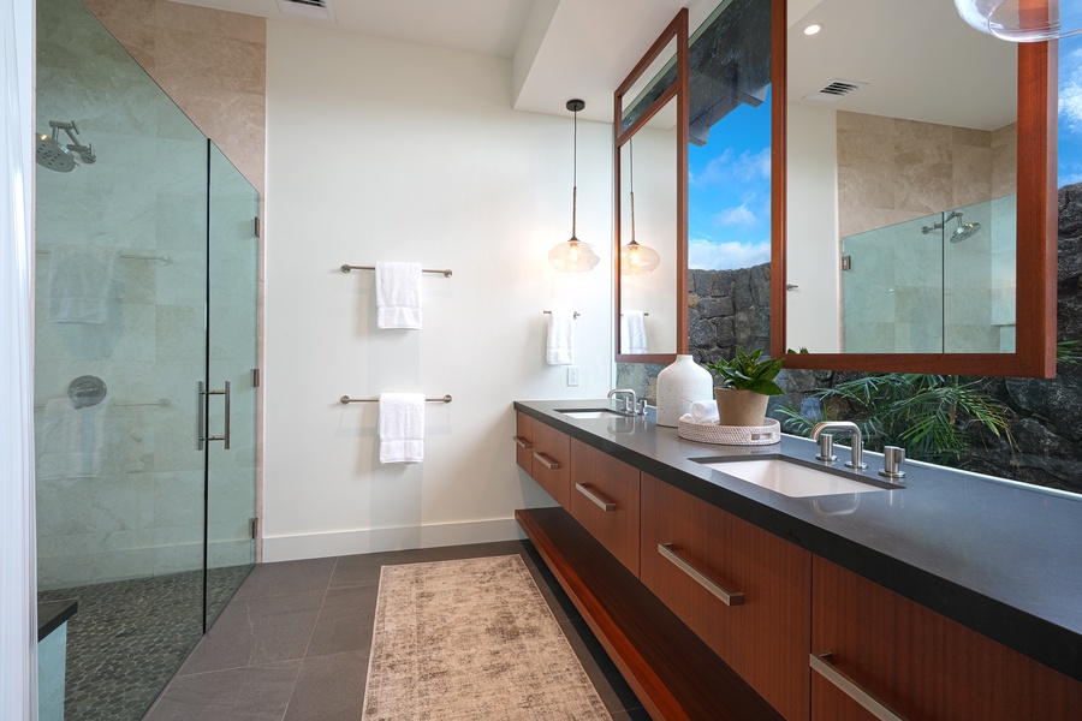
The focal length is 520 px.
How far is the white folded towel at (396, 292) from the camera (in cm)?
276.0
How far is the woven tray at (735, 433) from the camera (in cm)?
156.5
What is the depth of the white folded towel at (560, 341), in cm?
300.4
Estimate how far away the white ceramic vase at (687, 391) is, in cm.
196.6
